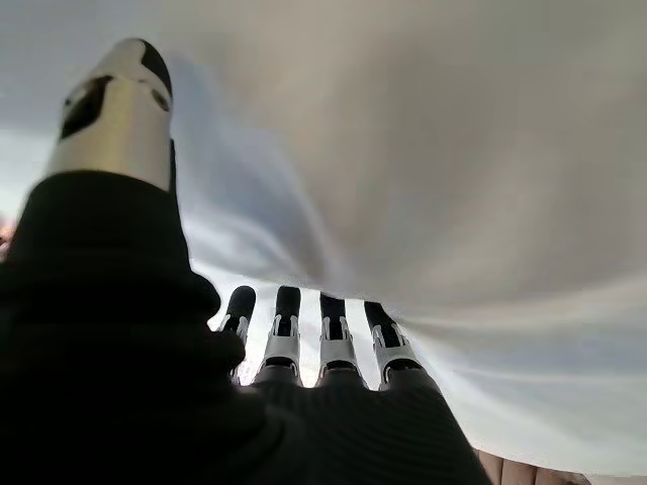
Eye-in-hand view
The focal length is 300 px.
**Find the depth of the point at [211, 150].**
12.4 cm

